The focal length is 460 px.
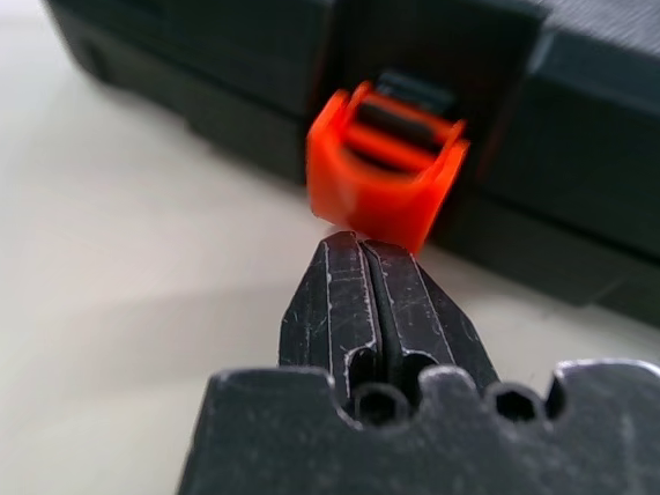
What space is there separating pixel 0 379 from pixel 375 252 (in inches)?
3.12

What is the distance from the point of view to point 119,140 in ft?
0.426

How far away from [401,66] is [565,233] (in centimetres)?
4.7

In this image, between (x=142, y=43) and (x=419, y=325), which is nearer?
(x=419, y=325)

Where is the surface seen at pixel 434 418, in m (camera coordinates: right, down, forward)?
(0.011, 0.019, 0.050)

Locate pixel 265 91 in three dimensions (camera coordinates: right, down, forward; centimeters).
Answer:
(-1.4, -3.5, 10.1)

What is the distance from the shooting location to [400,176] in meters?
0.085

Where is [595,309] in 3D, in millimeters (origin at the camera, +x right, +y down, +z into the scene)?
(65, 15, 111)

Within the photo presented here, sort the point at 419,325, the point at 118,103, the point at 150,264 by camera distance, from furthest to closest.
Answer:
the point at 118,103
the point at 150,264
the point at 419,325

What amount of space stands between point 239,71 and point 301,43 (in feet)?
0.061

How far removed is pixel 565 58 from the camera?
0.073 m

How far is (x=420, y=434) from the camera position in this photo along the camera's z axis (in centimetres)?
4.9

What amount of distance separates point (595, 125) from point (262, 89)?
66 millimetres

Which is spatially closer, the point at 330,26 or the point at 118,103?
the point at 330,26

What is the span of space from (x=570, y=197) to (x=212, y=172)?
8.8 centimetres

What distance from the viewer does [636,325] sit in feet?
0.361

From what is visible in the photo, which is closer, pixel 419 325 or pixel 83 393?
pixel 419 325

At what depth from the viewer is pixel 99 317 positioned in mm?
101

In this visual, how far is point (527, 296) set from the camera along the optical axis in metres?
0.110

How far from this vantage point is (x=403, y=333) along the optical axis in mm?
63

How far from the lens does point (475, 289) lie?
11.0 centimetres

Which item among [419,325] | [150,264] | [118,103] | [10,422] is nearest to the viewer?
[419,325]

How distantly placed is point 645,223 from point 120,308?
108 mm
